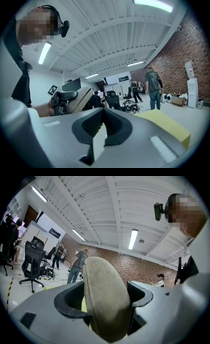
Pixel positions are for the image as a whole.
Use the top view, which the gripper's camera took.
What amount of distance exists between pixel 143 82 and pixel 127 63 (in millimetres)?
2726

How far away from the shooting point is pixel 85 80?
4.43 m

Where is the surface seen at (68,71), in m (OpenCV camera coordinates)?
(-2.519, -0.802, 2.882)

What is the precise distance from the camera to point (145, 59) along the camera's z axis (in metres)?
3.06

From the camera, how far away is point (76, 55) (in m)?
1.90

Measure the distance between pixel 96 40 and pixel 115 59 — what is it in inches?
67.76

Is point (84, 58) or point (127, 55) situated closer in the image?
point (84, 58)

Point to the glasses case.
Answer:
[81, 96]

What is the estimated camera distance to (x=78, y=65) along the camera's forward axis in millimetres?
2632

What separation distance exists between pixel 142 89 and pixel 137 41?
448.7 cm

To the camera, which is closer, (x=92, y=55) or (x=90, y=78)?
(x=92, y=55)

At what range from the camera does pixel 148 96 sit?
118.46 inches

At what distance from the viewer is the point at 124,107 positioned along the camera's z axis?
150.8cm

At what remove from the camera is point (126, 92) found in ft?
14.85

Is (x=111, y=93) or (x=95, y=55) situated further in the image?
(x=95, y=55)

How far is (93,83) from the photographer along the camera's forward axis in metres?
5.26

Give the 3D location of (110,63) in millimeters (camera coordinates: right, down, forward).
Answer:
(380, -1341, 3231)

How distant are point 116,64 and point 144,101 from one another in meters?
3.18
